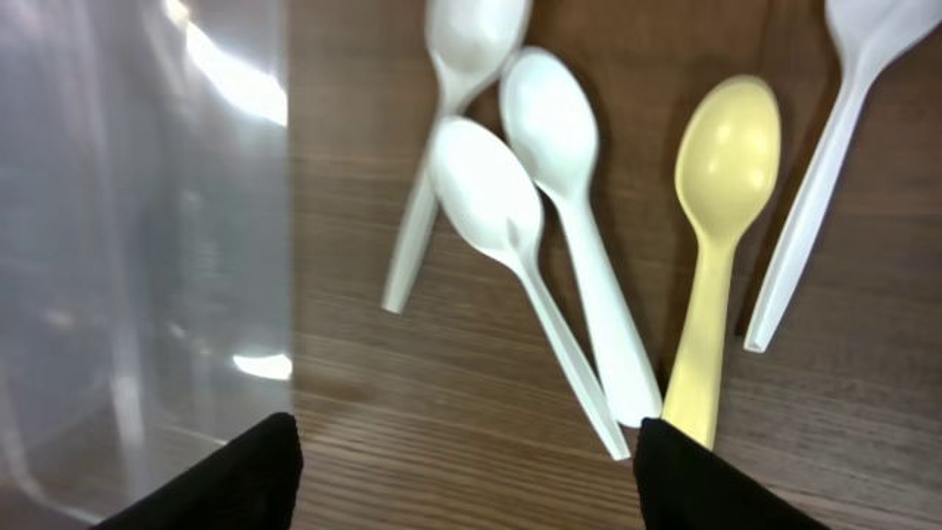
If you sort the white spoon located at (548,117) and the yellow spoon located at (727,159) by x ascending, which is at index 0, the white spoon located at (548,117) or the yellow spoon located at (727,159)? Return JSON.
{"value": "the white spoon"}

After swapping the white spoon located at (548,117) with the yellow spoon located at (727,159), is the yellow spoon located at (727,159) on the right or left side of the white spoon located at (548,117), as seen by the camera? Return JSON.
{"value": "left"}

